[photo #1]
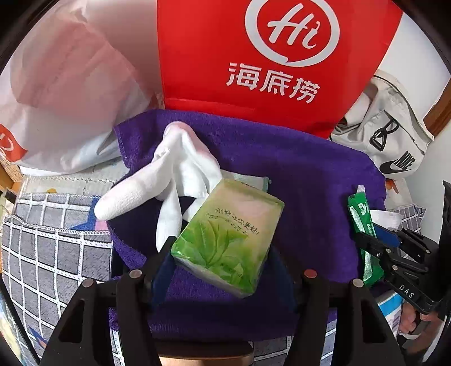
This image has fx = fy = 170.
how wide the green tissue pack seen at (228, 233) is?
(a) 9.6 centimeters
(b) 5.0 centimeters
(b)
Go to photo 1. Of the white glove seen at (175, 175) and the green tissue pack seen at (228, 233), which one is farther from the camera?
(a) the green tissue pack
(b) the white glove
(b)
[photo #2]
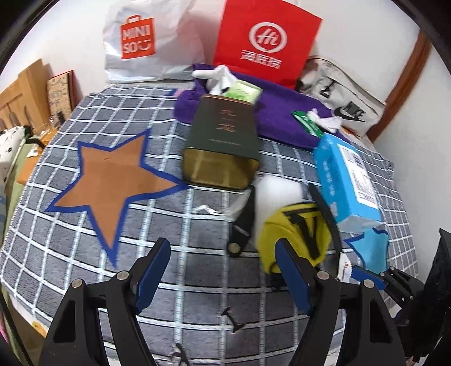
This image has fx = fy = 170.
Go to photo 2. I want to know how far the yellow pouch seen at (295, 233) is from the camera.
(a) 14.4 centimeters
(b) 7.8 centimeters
(a)
